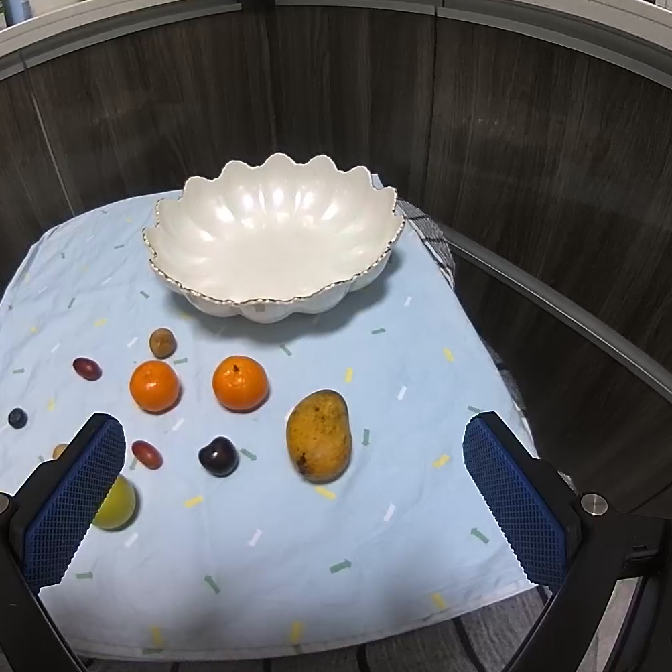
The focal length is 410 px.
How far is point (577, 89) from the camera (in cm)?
32.3
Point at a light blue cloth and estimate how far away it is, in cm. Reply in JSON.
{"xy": [301, 557], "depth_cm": 24.4}
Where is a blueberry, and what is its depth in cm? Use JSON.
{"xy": [17, 419], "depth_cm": 32.5}
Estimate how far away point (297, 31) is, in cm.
61.8
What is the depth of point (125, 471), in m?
0.301
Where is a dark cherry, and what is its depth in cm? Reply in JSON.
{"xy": [218, 455], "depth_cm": 29.2}
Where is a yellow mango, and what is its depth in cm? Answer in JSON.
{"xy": [318, 435], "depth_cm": 28.5}
